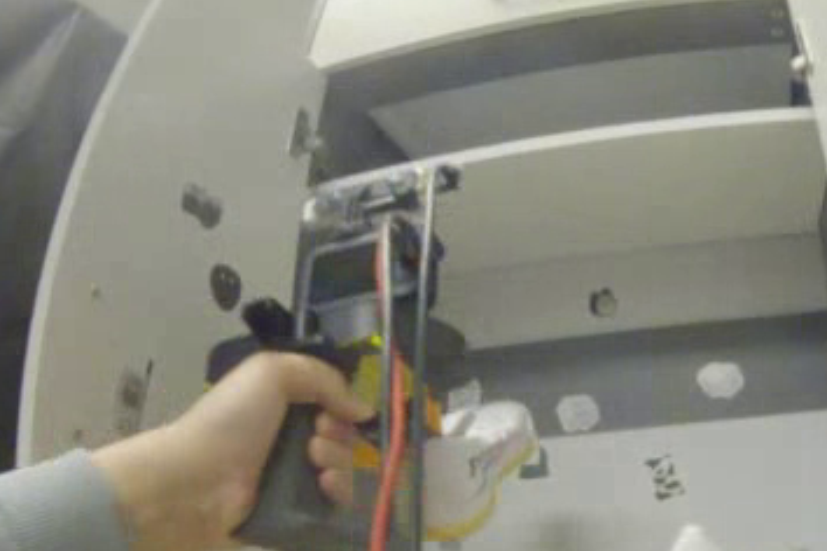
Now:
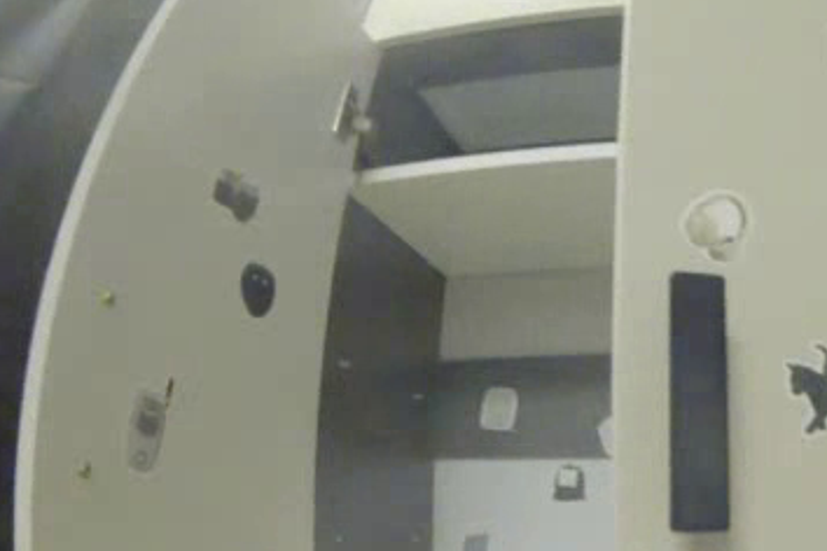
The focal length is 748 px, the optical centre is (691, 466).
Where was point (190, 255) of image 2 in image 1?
[164, 254]
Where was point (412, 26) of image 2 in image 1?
[354, 52]
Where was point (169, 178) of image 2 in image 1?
[142, 189]
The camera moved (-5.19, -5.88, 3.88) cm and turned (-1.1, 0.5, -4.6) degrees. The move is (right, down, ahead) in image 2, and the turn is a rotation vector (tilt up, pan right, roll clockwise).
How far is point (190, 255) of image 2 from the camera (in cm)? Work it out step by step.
Match in image 1: (164, 254)
Lens distortion: too large to triangulate
Estimated depth ~ 35.1 cm
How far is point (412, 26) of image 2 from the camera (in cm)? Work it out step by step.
Match in image 1: (354, 52)
Lens distortion: too large to triangulate
Estimated depth ~ 55.1 cm
